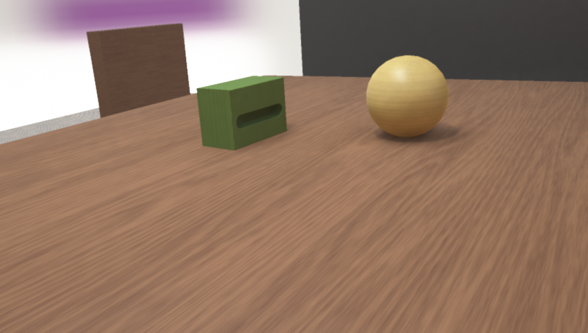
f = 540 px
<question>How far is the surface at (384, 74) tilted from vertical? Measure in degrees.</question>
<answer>40</answer>
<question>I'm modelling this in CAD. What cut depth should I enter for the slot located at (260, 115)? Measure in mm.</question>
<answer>13</answer>
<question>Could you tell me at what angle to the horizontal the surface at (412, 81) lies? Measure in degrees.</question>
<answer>61</answer>
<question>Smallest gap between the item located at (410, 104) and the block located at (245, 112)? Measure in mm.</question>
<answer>77</answer>
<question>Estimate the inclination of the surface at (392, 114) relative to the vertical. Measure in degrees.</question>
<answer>13</answer>
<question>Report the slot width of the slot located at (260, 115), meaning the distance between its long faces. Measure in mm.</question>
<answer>12</answer>
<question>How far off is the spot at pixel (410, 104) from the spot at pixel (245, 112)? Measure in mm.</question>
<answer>134</answer>
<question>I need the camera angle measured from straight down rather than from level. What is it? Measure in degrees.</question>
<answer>73</answer>
